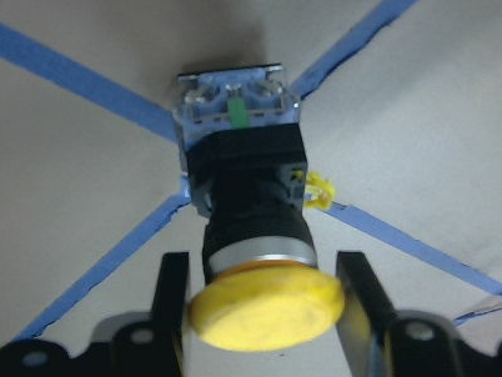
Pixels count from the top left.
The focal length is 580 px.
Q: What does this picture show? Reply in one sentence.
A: It shows a close view of a yellow-capped push button with a black body, between two dark gripper fingers above a pale surface with blue tape.
Q: What about the button located at x=251, y=177, within 10 mm of the jaw tips? (yes/no)
A: No
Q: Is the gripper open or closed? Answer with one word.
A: Open
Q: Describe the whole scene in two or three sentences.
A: A push button with a round yellow cap, a black body and a metal ring lies on a pale surface marked with strips of blue tape. A contact block with a small green part is attached at its far end, and a small yellow piece sticks out at the side. Dark gripper fingers are visible at the bottom of the view, on either side of the yellow cap.
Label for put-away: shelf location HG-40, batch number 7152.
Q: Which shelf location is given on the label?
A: Shelf location HG-40
